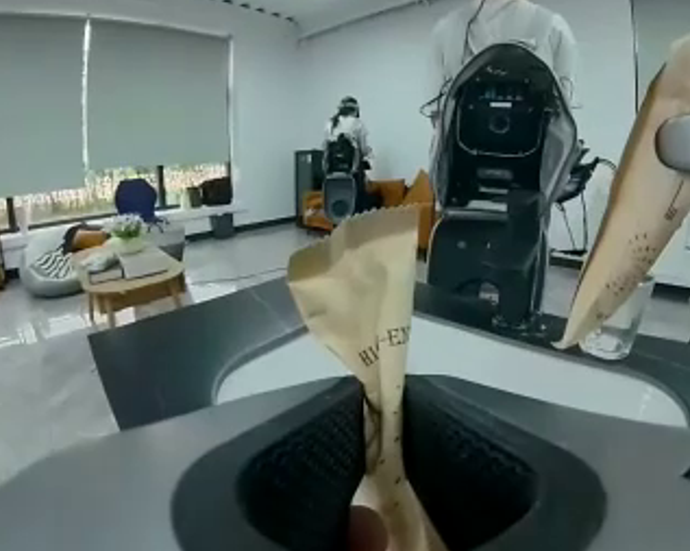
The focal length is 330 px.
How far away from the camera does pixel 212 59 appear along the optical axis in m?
3.468

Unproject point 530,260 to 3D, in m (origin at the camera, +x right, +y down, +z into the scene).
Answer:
(0.223, -0.013, 0.361)

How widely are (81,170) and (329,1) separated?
346.5 cm

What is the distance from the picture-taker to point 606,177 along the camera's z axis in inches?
84.69

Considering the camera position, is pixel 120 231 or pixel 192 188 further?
pixel 192 188

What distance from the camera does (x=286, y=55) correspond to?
155.05 inches

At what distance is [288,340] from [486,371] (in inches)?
9.37

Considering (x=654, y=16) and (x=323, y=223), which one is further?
(x=323, y=223)

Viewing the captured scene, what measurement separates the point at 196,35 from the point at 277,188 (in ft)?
7.498

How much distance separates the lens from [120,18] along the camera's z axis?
8.343 feet

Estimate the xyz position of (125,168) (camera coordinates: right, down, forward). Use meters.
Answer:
(-2.517, -1.103, 3.289)

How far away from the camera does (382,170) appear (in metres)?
3.752

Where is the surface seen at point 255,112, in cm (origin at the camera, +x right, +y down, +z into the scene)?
(-124.3, -213.4, 400.6)

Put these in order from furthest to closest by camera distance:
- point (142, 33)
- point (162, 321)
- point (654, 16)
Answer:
point (142, 33) > point (654, 16) > point (162, 321)

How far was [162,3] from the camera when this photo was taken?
268.8 centimetres

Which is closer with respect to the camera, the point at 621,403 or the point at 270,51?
the point at 621,403

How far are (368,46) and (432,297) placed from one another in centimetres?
390.7

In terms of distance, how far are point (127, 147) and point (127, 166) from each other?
0.220 meters

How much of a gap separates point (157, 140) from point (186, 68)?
3.054ft

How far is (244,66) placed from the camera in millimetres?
3675

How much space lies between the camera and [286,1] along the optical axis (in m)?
3.145

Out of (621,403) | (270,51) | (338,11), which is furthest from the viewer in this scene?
(270,51)

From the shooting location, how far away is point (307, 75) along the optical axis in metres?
4.069
